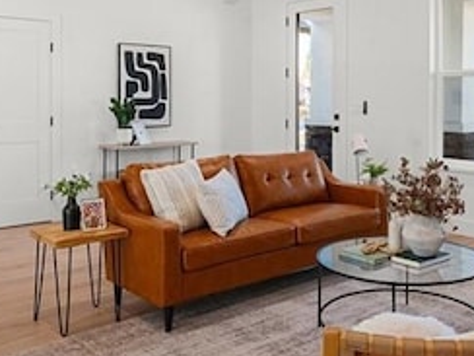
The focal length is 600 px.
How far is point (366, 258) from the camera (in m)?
3.254
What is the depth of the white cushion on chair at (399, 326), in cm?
184.0
